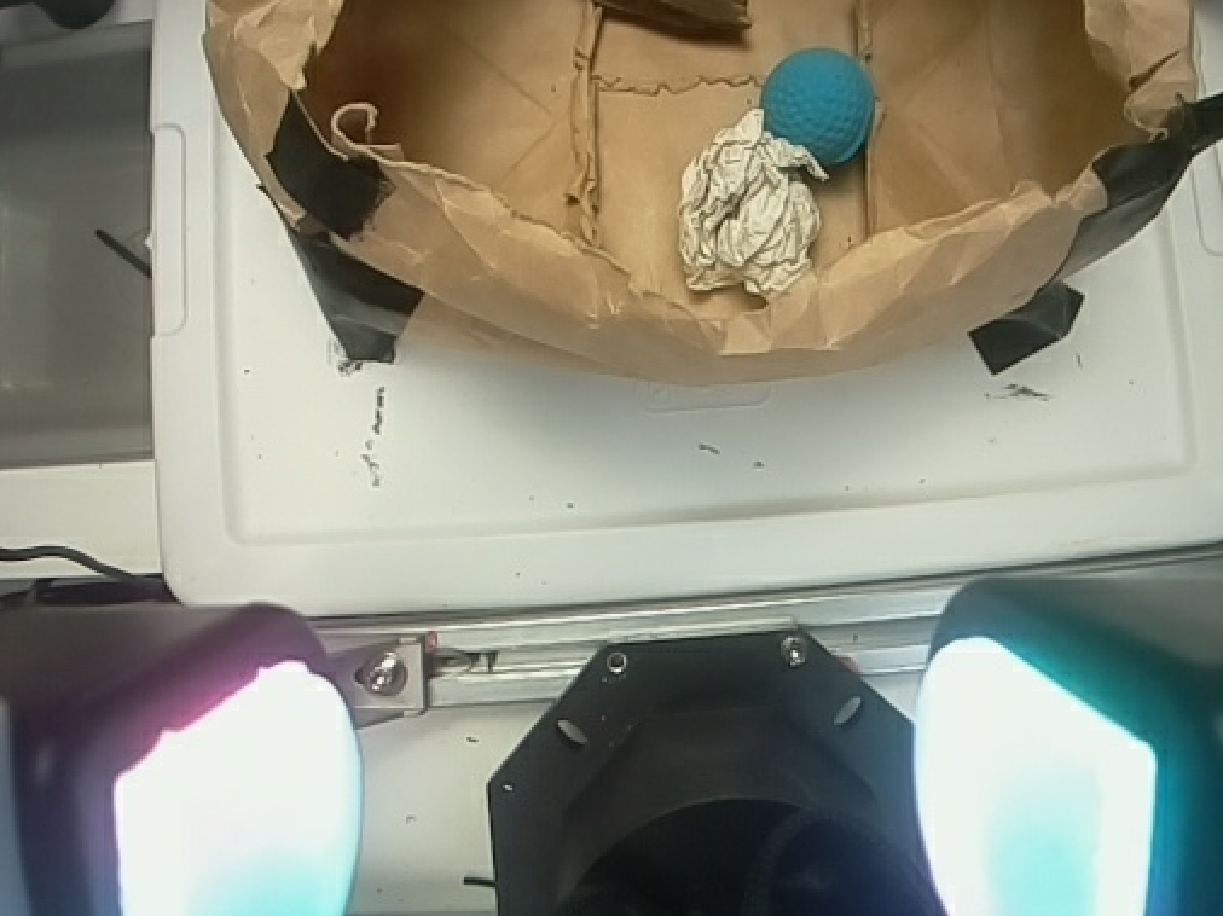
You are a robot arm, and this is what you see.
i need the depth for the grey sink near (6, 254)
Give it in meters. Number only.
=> 0.317
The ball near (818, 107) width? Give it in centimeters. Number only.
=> 3.8
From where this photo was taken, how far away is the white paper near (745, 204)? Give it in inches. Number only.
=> 10.4
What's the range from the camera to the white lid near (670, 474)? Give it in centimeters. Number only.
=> 28.4
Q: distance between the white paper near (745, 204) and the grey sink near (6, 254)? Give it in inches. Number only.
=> 11.9
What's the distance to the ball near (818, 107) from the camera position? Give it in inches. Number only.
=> 10.3
